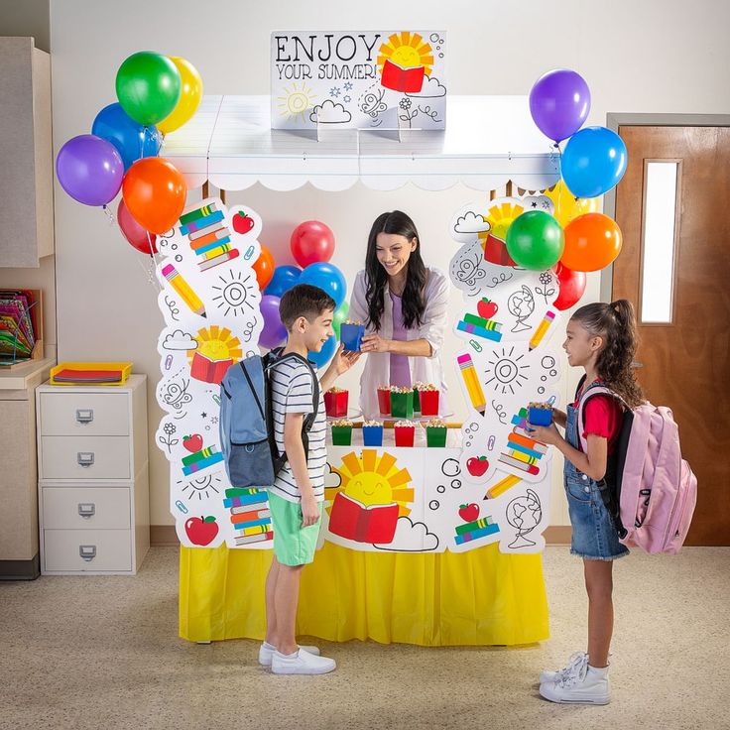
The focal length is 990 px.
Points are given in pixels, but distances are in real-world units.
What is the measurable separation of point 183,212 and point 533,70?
194cm

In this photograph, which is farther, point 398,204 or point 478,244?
point 398,204

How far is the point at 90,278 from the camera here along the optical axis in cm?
463

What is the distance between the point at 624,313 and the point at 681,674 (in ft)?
4.47

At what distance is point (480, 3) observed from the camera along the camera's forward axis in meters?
4.48

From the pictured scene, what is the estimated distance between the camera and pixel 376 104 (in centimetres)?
357

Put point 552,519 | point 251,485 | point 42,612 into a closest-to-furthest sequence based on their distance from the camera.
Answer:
point 251,485, point 42,612, point 552,519

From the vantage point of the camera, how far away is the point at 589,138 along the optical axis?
3.22 meters

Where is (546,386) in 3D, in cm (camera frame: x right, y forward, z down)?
(64, 352, 8)

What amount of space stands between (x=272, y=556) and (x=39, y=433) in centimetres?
133

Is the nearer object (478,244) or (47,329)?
(478,244)

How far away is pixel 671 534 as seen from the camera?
3043 mm

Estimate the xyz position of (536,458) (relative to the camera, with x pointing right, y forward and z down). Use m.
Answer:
(0.61, 3.55, 0.34)

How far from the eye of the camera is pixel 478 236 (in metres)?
3.46

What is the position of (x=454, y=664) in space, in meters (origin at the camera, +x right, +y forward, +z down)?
(0.32, 3.57, 1.07)

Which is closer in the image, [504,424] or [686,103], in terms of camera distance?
[504,424]

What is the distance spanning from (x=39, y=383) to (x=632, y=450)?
2687 mm

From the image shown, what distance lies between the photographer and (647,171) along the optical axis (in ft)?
15.3

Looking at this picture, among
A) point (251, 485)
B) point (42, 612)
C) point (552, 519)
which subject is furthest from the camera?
point (552, 519)

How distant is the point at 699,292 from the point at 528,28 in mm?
1477

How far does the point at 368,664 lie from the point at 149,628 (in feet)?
2.97

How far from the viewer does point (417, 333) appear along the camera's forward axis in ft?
12.4

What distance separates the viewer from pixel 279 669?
3457 millimetres
